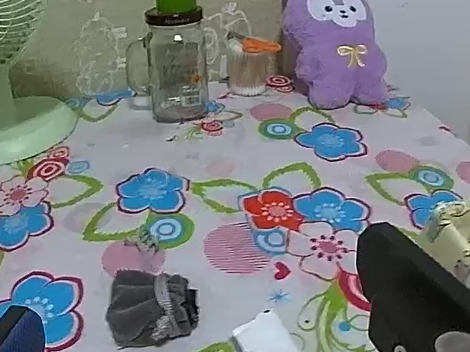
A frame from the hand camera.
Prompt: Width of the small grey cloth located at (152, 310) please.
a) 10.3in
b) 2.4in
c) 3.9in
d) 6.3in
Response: b

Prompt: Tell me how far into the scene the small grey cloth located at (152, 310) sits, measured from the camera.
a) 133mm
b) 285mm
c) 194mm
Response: b

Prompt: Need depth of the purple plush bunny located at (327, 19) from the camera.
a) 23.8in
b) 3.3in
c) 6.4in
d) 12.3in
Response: a

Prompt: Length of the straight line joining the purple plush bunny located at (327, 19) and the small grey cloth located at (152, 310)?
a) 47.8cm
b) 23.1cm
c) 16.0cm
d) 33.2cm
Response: a

